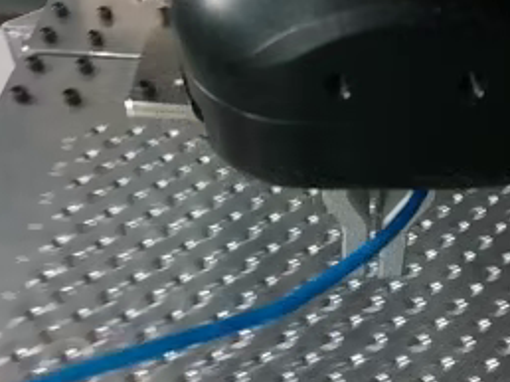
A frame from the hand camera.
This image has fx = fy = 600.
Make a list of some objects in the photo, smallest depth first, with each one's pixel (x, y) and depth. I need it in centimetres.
black bolt: [20, 94]; 34.5 cm
black bolt: [72, 97]; 34.7 cm
black bolt: [147, 88]; 35.5 cm
black bolt: [34, 64]; 36.3 cm
black bolt: [84, 64]; 36.7 cm
black bolt: [95, 38]; 38.5 cm
black bolt: [105, 14]; 40.5 cm

